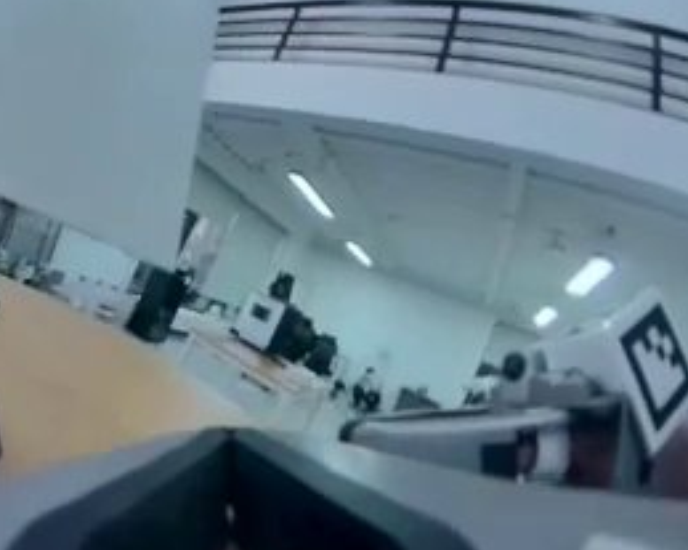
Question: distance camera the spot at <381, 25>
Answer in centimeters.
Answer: 291.5

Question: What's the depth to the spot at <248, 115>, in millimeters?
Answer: 3339

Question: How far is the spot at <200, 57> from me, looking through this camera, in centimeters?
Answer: 19.0

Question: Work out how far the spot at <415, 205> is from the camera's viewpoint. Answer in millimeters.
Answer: 4038

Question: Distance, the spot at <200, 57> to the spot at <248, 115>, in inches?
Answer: 137.4

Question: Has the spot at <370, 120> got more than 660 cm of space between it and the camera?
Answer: no

